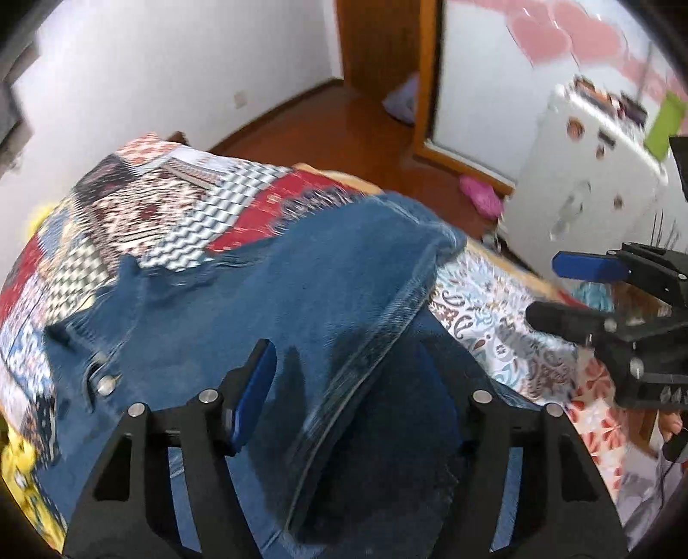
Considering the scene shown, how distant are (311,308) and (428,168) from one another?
1121 millimetres

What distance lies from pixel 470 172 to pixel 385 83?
3.322 feet

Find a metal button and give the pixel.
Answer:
(107, 385)

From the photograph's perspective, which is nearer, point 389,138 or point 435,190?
point 435,190

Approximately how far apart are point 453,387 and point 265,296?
14.7 cm

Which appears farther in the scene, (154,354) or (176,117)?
(176,117)

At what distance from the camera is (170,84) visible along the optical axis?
31.54 inches

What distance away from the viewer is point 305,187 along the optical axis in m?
0.289

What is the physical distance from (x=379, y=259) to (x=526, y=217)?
75.3cm

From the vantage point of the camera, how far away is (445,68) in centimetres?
69.0

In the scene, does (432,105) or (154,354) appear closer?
(154,354)

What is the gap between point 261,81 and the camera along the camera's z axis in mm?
1222

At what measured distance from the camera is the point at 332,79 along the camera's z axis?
1.628m

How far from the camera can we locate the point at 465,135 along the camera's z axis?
879mm

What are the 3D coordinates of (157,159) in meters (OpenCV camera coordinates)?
(-0.401, -0.253, 0.416)

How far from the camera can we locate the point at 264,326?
0.574 feet

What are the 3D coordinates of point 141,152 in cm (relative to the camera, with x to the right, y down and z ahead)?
(-47.3, -29.1, 42.5)

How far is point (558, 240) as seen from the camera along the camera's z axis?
601 millimetres
